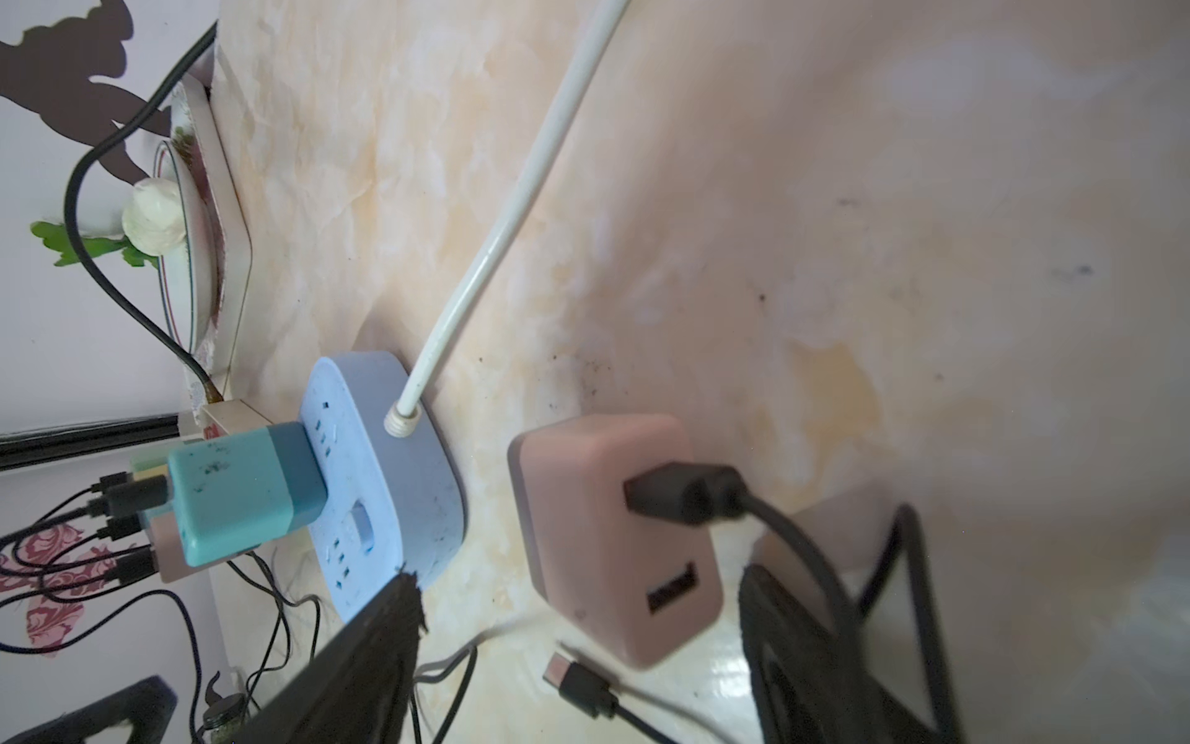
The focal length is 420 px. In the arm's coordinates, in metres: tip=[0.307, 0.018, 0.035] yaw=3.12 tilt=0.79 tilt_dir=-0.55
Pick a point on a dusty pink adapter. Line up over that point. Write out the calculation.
Dusty pink adapter: at (621, 569)
Spot straight below the gripper: (582, 596)
Offset right in the picture ≈ 0.017 m
Offset up in the picture ≈ 0.016 m
Picture right, in the arm's axes = (cos(yaw), sin(yaw)) = (cos(3.12), sin(3.12)) = (-1.000, 0.022)
Picture up, in the arm's axes = (-sin(yaw), cos(yaw)) = (-0.022, -1.000)
Move = offset right × picture right + offset up × picture up = 0.017 × (-1.000, 0.022) + 0.016 × (-0.022, -1.000) = (-0.017, -0.016) m
Goal = tip + move = (0.307, 0.018) + (-0.017, -0.016) = (0.290, 0.002) m
Length of the move = √((-0.017)² + (-0.016)²) = 0.023 m
Lined up before the move (within 0.02 m)? 0.023 ≥ 0.02, so no
